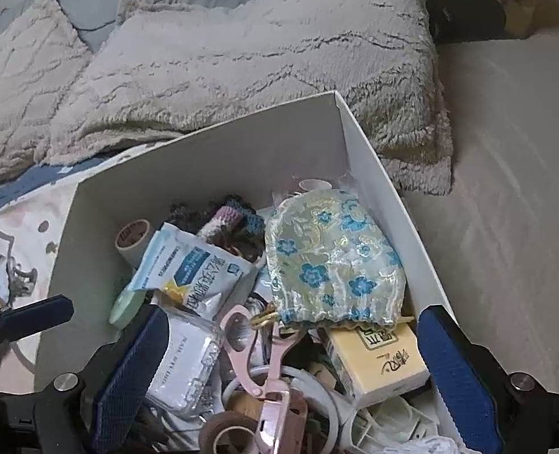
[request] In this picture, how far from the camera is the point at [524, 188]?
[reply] 31.8 centimeters
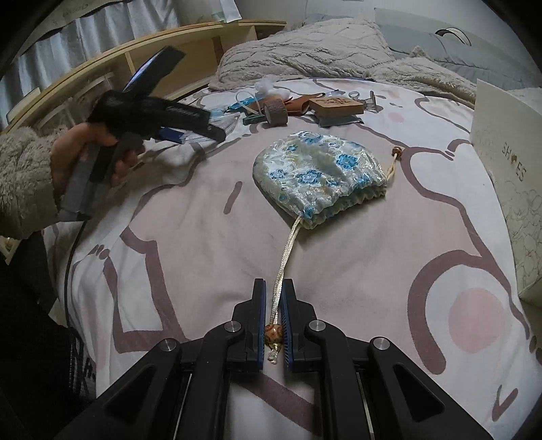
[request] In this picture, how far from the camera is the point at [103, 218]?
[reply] 17.8 centimeters
